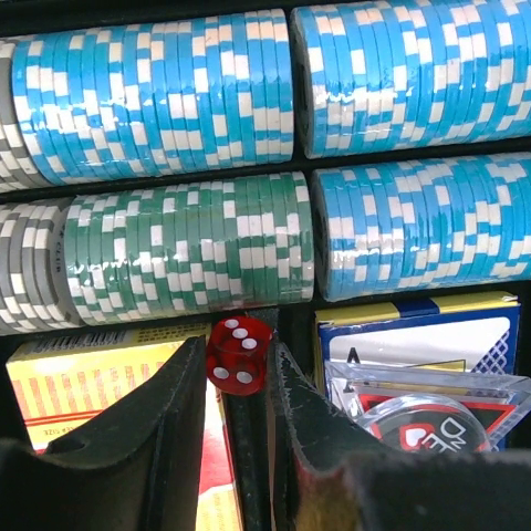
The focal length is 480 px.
Distance, please: fingertips to the red die. 0.3 centimetres
